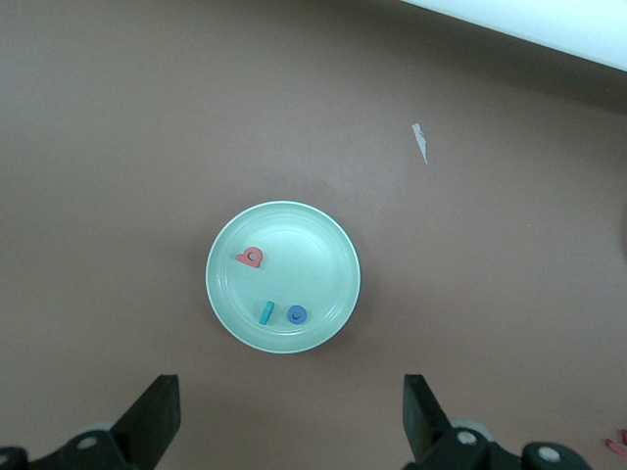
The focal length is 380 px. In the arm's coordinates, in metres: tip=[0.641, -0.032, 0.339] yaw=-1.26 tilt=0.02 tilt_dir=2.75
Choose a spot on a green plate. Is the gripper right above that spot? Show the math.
Green plate: at (308, 269)
Spot straight below the gripper: (313, 258)
Error right in the picture ≈ -0.008 m
Error up in the picture ≈ -0.014 m
Picture right, in the arm's axes = (cos(yaw), sin(yaw)) = (cos(-1.26), sin(-1.26)) = (0.306, -0.952)
Picture up, in the arm's axes = (-sin(yaw), cos(yaw)) = (0.952, 0.306)
Move = error right · picture right + error up · picture up = -0.008 · (0.306, -0.952) + (-0.014) · (0.952, 0.306) = (-0.016, 0.003) m
New position = tip + move = (0.641, -0.032) + (-0.016, 0.003) = (0.625, -0.029) m
Length of the move = √((-0.016)² + 0.003²) = 0.016 m
Lined up (within 0.02 m)? 0.016 < 0.02, so yes
